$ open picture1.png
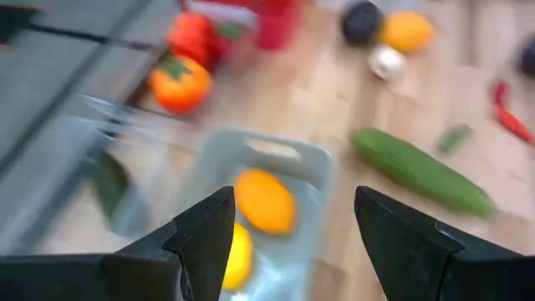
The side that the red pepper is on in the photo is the right.
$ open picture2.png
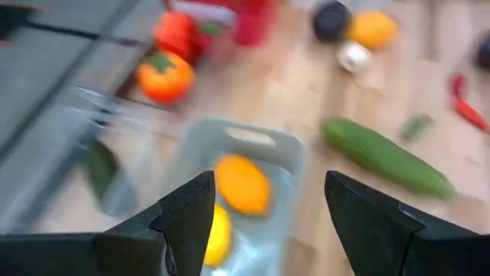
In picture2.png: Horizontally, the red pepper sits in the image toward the right.
